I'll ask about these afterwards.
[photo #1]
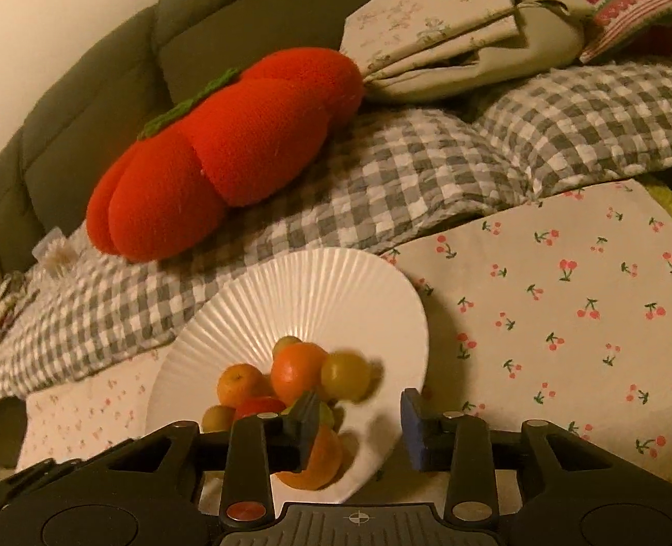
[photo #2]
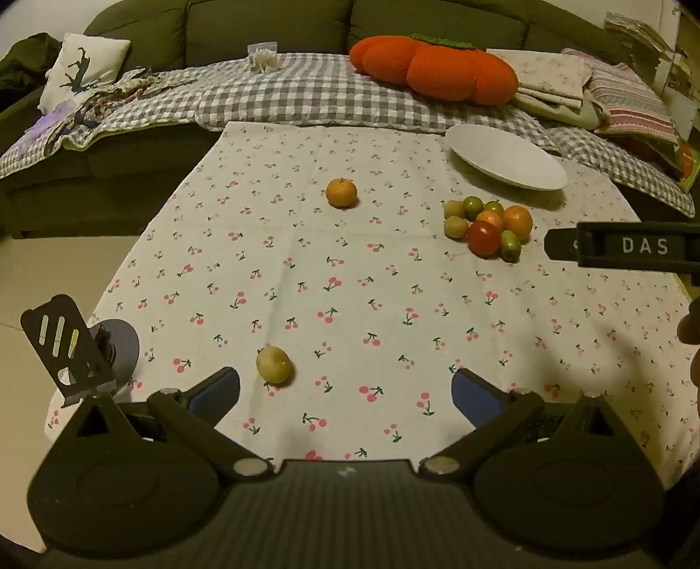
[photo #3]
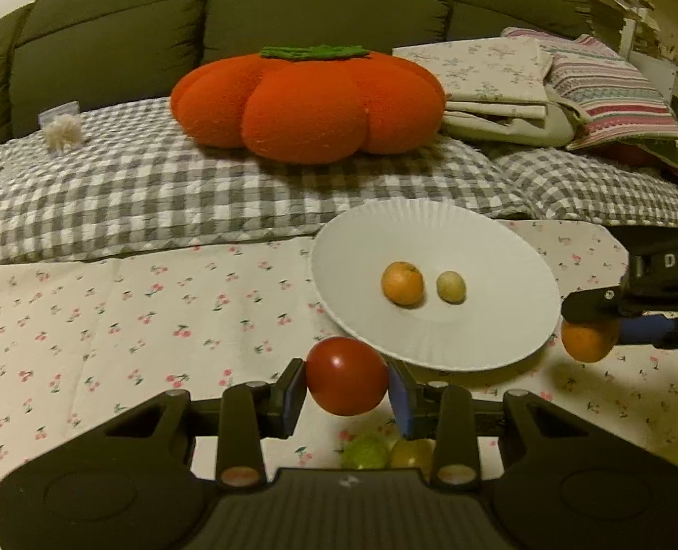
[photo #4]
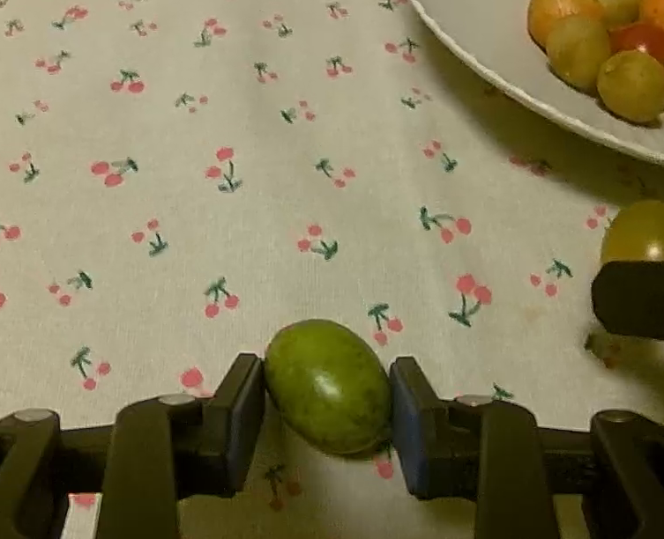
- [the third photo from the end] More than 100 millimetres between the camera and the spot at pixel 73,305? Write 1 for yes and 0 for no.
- 1
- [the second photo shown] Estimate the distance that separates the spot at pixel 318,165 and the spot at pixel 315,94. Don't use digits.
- One hundred ninety-eight millimetres
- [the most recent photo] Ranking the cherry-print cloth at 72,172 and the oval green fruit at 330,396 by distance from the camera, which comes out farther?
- The cherry-print cloth
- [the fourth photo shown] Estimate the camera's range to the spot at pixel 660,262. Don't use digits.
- One hundred thirty-two millimetres
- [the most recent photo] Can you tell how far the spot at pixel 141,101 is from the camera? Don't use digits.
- Two hundred thirty-eight millimetres
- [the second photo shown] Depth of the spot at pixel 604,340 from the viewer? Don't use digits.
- Two hundred fifty-nine millimetres
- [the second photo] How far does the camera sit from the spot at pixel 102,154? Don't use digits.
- Five hundred sixty millimetres
